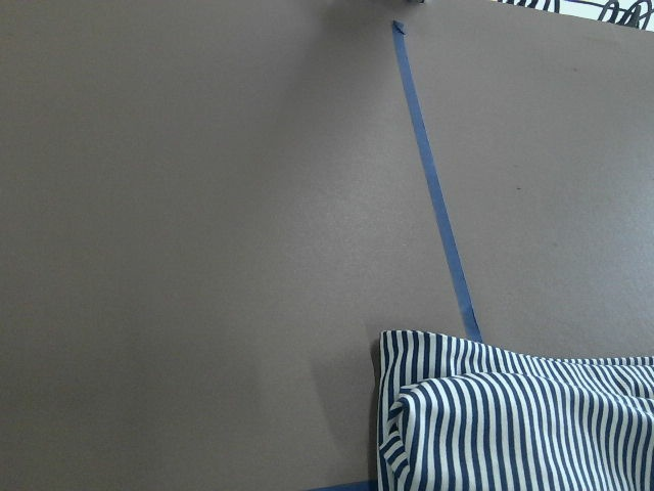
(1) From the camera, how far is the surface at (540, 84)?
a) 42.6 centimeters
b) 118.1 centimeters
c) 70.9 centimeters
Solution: a) 42.6 centimeters
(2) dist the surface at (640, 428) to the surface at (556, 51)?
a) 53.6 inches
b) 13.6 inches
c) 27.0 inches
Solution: b) 13.6 inches
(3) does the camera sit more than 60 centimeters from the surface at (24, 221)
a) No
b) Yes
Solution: a) No
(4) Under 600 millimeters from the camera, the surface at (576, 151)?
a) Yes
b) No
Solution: a) Yes
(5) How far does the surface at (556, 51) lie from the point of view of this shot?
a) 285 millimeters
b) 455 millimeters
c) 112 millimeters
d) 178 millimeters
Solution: b) 455 millimeters
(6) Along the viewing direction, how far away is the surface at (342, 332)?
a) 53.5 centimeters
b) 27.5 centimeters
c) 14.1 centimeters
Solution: b) 27.5 centimeters
